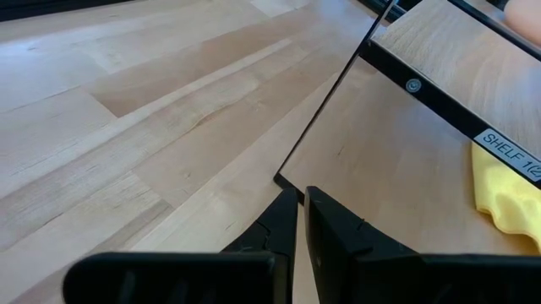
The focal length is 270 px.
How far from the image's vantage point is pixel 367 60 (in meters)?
0.145

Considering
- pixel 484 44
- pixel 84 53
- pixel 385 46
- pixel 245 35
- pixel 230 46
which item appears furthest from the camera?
pixel 245 35

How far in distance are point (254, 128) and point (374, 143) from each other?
0.518ft

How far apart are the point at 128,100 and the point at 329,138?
210mm

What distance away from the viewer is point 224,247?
202 mm

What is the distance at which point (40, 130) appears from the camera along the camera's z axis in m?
0.203

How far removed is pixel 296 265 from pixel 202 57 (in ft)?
0.815

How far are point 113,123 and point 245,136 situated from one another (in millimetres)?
116

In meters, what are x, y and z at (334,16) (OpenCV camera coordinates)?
(0.121, -0.274, 0.537)

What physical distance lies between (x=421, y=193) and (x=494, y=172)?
0.141 metres

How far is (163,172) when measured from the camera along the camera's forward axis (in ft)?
0.718

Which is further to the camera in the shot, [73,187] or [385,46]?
[73,187]

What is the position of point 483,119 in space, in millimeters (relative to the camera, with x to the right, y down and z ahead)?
(105, -18, 136)

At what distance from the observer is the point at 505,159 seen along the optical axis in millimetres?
137

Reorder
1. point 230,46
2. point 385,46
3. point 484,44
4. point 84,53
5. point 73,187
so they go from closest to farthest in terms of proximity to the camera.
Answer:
point 385,46 < point 73,187 < point 484,44 < point 84,53 < point 230,46

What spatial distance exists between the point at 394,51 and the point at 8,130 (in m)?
0.262

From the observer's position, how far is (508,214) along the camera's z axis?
0.337m

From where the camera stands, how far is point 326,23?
507 millimetres

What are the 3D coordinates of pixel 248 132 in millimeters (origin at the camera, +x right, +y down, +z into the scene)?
(-25, -23, 277)

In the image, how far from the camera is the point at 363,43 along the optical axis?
143 mm

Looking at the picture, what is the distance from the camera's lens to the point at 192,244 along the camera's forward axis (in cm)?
19.5

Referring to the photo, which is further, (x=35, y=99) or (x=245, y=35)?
(x=245, y=35)

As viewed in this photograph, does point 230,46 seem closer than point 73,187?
No
